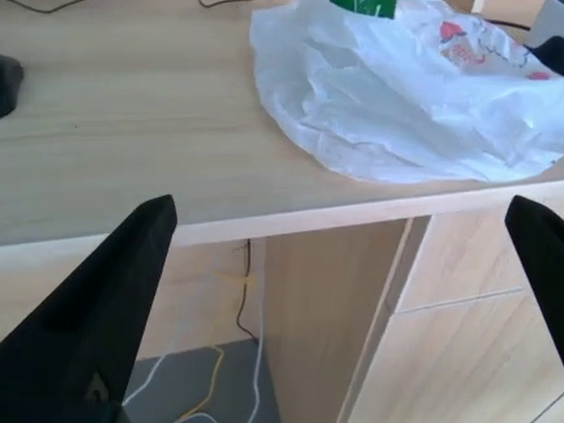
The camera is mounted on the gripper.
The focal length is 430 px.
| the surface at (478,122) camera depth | 23.8 centimetres |
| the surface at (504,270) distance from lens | 39.2 centimetres |
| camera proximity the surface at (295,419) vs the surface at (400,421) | the surface at (400,421) |
